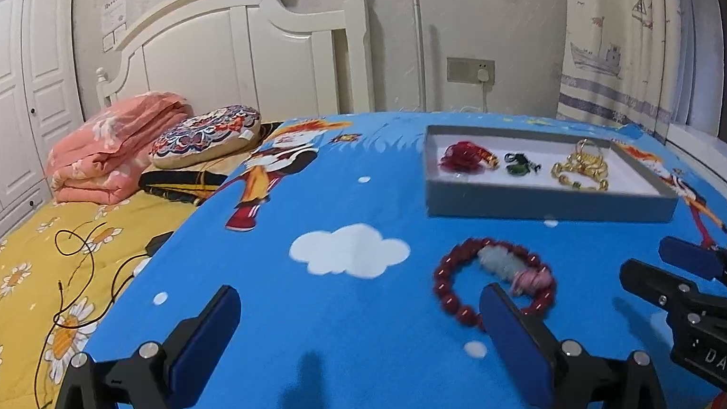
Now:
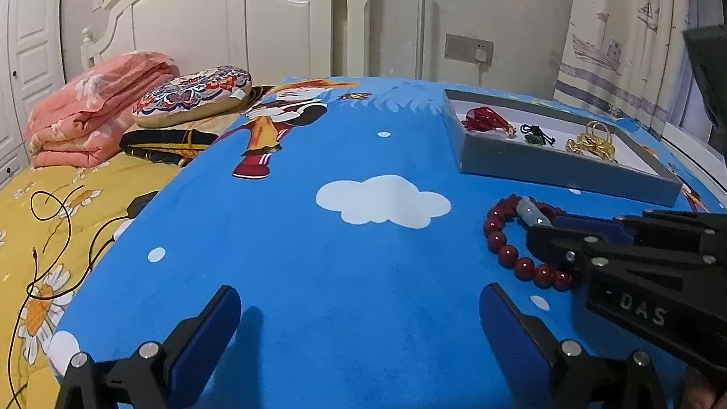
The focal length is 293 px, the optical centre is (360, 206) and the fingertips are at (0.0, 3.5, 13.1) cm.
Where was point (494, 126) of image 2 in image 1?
[474, 161]
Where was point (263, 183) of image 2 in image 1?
[249, 235]
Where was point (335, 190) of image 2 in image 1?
[307, 242]
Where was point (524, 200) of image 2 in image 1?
[483, 244]
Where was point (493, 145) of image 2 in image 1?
[456, 188]
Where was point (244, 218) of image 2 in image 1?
[230, 268]
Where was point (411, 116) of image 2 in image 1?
[395, 156]
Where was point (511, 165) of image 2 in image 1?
[479, 205]
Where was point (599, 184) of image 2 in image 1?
[580, 212]
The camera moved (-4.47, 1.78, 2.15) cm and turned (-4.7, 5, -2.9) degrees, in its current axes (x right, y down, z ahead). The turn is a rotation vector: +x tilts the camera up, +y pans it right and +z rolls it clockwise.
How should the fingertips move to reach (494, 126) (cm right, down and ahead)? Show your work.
Match in image 1: (474, 161)
Lens distortion: too large to triangulate
Depth ≈ 27.9 cm
Right of the camera ≈ 14.2 cm
Down from the camera ≈ -8.4 cm
Offset = (right, down, depth) - fingertips = (14.2, -8.4, 27.9) - (0.0, 3.5, 13.1) = (14.2, -11.9, 14.8) cm
Would closing now pinch that exact spot? no
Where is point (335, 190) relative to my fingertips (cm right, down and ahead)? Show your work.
Match in image 1: (307, 242)
Lens distortion: small
Without the rotation = (307, 242) rotated by (4.7, -5, 2.9) degrees = (279, 215)
Parallax in x = 279 - 335 = -56 px
Pixels from centre = 279 - 360 = -81 px
Depth = (focal length · move right - pixels from centre · move ahead) / parallax = (293 · (-4.47) - (-81) · 2.15) / (-56) = (-1309.71 - (-174.15)) / (-56) = -1135.56 / (-56) = 20.3 cm
Right of the camera = (x - centre x) · depth / focal length = (335 - 360) · 20.3 / 293 = -1.7 cm
Down from the camera = (y - centre y) · depth / focal length = (190 - 206) · 20.3 / 293 = -1.1 cm
Offset = (right, down, depth) - fingertips = (-1.7, -1.1, 20.3) - (0.0, 3.5, 13.1) = (-1.7, -4.6, 7.2) cm
Would closing now pinch that exact spot? no
